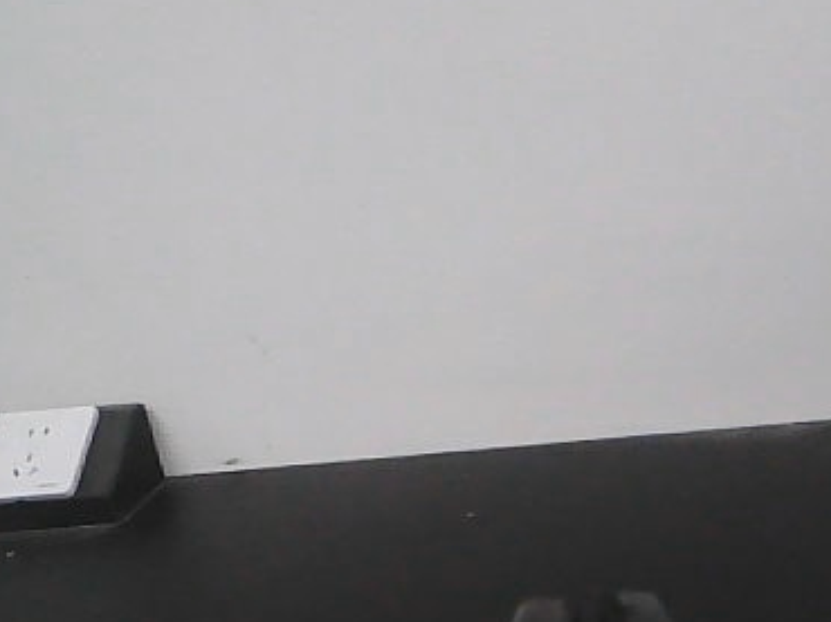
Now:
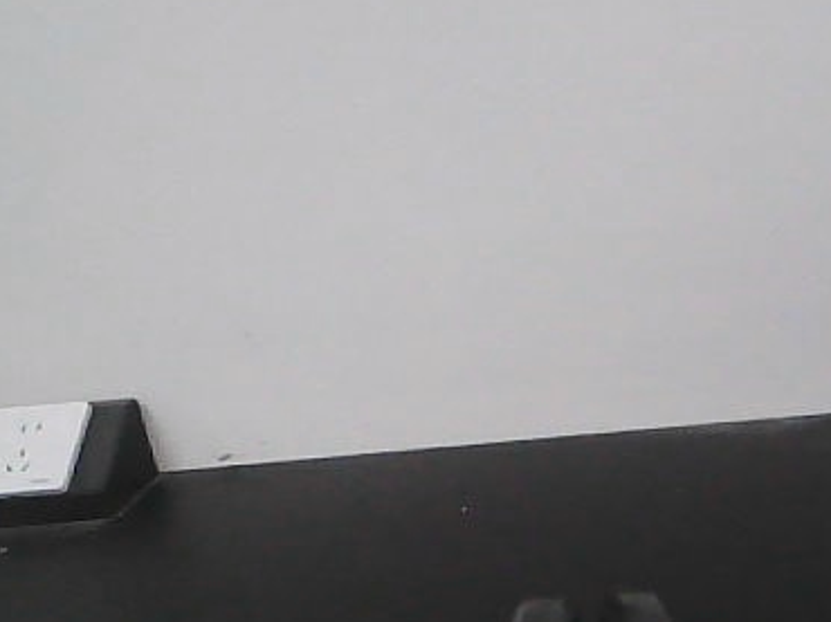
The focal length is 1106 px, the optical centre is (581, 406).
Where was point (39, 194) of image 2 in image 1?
[47, 198]
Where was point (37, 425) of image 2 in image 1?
[44, 429]
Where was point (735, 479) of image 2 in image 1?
[741, 485]
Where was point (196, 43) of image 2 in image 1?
[204, 49]
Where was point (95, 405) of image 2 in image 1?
[102, 409]
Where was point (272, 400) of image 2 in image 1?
[278, 405]
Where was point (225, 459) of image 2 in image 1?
[232, 463]
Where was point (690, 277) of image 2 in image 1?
[696, 282]
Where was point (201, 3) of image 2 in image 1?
[209, 8]
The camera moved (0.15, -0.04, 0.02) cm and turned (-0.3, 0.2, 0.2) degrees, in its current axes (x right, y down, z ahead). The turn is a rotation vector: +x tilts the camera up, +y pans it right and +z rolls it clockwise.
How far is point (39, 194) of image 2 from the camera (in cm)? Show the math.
In image 1: (47, 198)
Lens distortion: small
With the camera's turn undone = (47, 198) rotated by (0.3, -0.2, -0.2) degrees = (41, 194)
Shift in x = 41 - 39 = 2 px, too small to triangulate
Depth by eye ≈ 87.2 cm
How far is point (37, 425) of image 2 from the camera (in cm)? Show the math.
In image 1: (44, 429)
Lens distortion: small
With the camera's turn undone = (44, 429) rotated by (0.3, -0.2, -0.2) degrees = (39, 425)
Shift in x = 39 - 37 = 2 px, too small to triangulate
Depth by eye ≈ 91.1 cm
